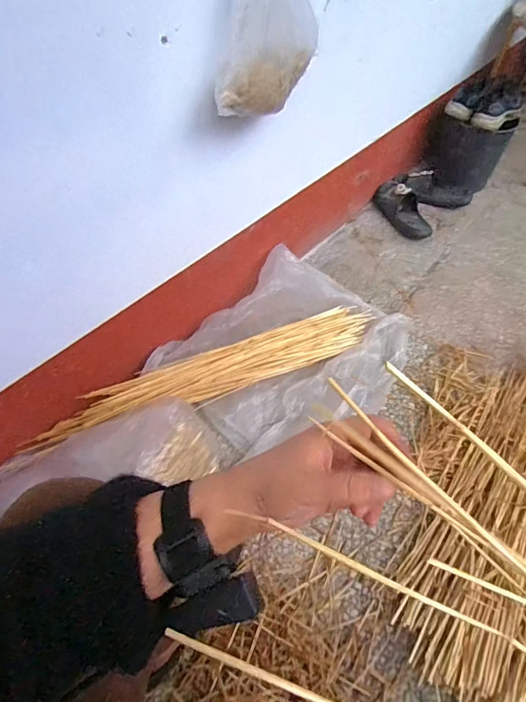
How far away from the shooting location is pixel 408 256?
1.271 meters

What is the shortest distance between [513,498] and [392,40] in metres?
1.075

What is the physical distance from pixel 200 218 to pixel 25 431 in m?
0.494

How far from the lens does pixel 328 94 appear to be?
0.899 meters

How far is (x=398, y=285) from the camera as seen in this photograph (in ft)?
3.880

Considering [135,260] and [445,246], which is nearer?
[135,260]

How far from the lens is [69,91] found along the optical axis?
52.9 cm

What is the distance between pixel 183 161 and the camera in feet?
2.346

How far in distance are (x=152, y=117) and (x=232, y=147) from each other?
0.517 feet

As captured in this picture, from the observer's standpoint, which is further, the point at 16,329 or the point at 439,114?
the point at 439,114

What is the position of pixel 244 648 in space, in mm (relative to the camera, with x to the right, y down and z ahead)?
(-27, 474, 685)

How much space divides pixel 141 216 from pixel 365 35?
0.668 meters

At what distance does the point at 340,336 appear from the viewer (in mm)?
1021

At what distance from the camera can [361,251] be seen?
127.8 centimetres

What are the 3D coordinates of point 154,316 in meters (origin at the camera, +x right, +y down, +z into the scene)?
(-0.221, -0.074, 0.875)

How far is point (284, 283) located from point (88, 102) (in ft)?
1.723

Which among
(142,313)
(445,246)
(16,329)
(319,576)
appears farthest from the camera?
(445,246)

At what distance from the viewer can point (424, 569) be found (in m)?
0.744

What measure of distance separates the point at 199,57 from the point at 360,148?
649 mm

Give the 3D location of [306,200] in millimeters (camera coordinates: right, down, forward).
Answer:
(120, -404, 1095)

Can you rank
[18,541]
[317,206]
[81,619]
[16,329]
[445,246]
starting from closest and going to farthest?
[18,541] < [81,619] < [16,329] < [317,206] < [445,246]

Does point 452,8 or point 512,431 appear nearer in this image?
point 512,431

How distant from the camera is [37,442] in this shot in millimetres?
785
